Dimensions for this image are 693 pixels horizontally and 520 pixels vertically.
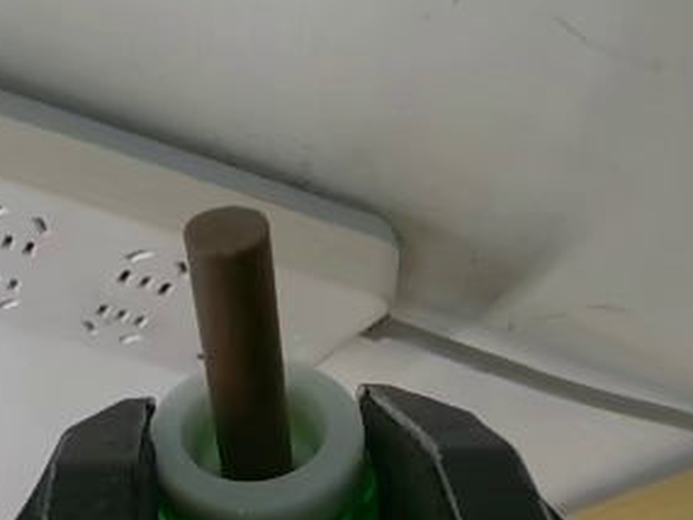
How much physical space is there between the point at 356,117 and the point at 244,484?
17.3cm

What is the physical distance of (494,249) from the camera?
291mm

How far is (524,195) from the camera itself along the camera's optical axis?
0.269 metres

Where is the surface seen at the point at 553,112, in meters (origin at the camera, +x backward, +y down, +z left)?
(-0.243, -0.035, -0.048)

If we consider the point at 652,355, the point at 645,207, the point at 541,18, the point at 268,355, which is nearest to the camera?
the point at 268,355

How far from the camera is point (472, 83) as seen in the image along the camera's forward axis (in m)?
0.235

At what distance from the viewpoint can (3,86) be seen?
0.241 meters

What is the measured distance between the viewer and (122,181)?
0.789 ft

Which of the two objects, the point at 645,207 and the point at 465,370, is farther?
the point at 465,370

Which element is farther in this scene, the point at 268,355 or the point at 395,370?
the point at 395,370

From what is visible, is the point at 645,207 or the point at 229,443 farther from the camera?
the point at 645,207

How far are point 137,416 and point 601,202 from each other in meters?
0.205

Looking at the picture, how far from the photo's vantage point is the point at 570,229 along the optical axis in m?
0.281

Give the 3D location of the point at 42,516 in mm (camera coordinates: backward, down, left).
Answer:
(-69, 20, 23)

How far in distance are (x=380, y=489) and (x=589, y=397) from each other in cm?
28.4

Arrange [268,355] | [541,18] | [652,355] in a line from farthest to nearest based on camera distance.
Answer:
1. [652,355]
2. [541,18]
3. [268,355]

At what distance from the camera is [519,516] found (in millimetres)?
74

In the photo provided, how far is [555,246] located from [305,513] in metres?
0.215

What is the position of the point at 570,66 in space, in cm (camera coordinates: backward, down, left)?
(-23.0, -4.3, -4.9)

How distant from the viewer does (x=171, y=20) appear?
8.73 inches

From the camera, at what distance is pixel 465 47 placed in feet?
0.738

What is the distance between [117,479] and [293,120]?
0.601 ft
